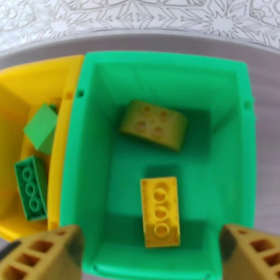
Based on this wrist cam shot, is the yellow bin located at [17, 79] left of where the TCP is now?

yes

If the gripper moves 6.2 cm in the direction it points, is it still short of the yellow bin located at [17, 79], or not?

yes

